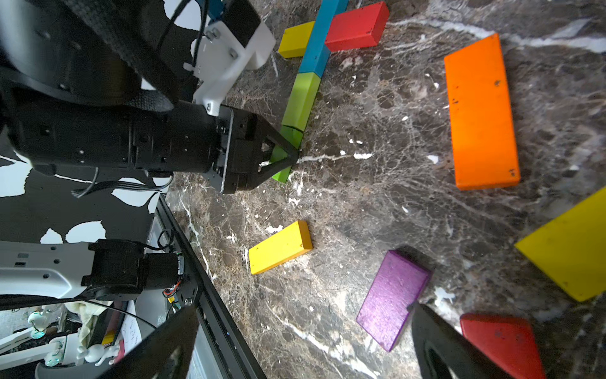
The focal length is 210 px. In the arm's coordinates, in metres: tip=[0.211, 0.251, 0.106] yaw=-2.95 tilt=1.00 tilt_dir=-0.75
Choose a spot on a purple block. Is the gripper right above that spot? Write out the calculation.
Purple block: pixel (391, 298)
Where the gripper would land: (378, 295)
Error right in the image: about 0.010 m
Error up in the image: about -0.001 m
Image right, in the arm's axes = (cos(yaw), sin(yaw)) = (cos(-2.95), sin(-2.95)) = (-0.982, -0.190)
Image up, in the arm's axes = (-sin(yaw), cos(yaw)) = (0.190, -0.982)
Move = error right * image right + error up * image up = 0.010 * (-0.982, -0.190) + (-0.001) * (0.190, -0.982) = (-0.010, -0.001) m
New position = tip + move = (0.211, 0.251) + (-0.010, -0.001) = (0.201, 0.250) m
Distance to move = sqrt((-0.010)^2 + (-0.001)^2) = 0.010 m
Lined up (within 0.02 m)? 0.010 < 0.02, so yes
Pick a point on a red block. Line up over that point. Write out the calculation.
Red block: pixel (356, 26)
Where the gripper would land: (378, 295)
Error right in the image: about 0.006 m (as if seen from straight overhead; perspective puts the point's pixel left of the landing spot)
Error up in the image: about 0.228 m
Image right, in the arm's axes = (cos(yaw), sin(yaw)) = (cos(-2.95), sin(-2.95)) = (-0.982, -0.190)
Image up, in the arm's axes = (-sin(yaw), cos(yaw)) = (0.190, -0.982)
Move = error right * image right + error up * image up = 0.006 * (-0.982, -0.190) + 0.228 * (0.190, -0.982) = (0.037, -0.225) m
New position = tip + move = (0.211, 0.251) + (0.037, -0.225) = (0.248, 0.026) m
Distance to move = sqrt(0.037^2 + (-0.225)^2) = 0.228 m
Already lined up (within 0.02 m)? 0.228 >= 0.02, so no
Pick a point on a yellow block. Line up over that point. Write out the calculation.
Yellow block: pixel (297, 39)
Where the gripper would land: (378, 295)
Error right in the image: about -0.074 m
Error up in the image: about 0.276 m
Image right, in the arm's axes = (cos(yaw), sin(yaw)) = (cos(-2.95), sin(-2.95)) = (-0.982, -0.190)
Image up, in the arm's axes = (-sin(yaw), cos(yaw)) = (0.190, -0.982)
Move = error right * image right + error up * image up = -0.074 * (-0.982, -0.190) + 0.276 * (0.190, -0.982) = (0.125, -0.257) m
New position = tip + move = (0.211, 0.251) + (0.125, -0.257) = (0.336, -0.006) m
Distance to move = sqrt(0.125^2 + (-0.257)^2) = 0.286 m
Already lined up (within 0.02 m)? 0.286 >= 0.02, so no
